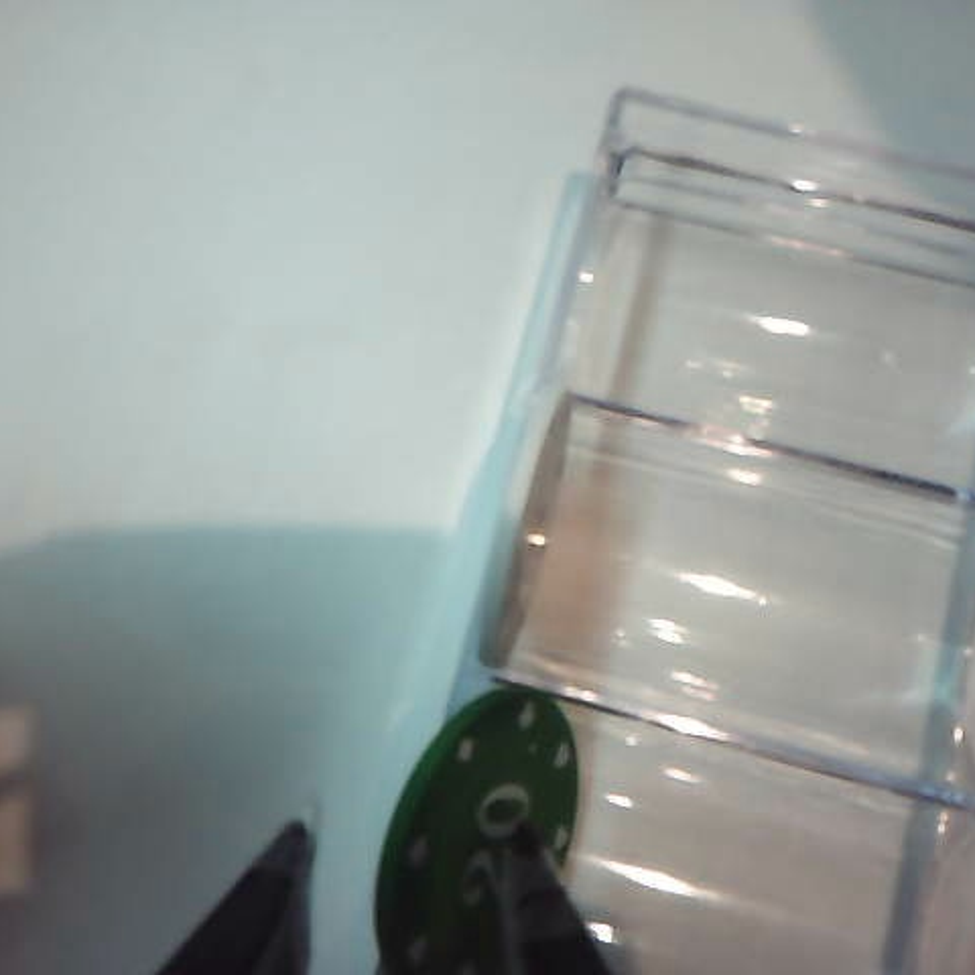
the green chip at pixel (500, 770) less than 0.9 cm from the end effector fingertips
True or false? false
